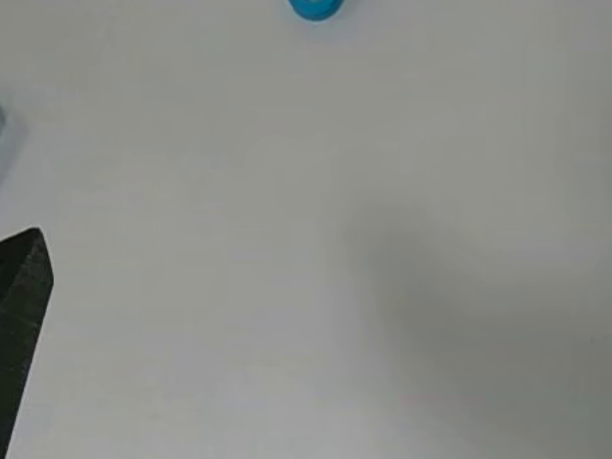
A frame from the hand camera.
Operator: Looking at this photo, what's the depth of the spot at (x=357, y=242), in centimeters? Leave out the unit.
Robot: 26.8
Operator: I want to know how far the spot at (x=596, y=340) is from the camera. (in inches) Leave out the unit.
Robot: 9.8
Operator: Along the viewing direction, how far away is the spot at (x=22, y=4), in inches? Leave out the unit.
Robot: 12.2
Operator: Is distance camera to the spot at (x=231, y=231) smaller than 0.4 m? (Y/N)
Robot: Y
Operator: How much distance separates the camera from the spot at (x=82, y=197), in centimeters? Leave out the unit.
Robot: 28.9
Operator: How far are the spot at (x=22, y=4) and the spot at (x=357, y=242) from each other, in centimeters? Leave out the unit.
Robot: 14.6
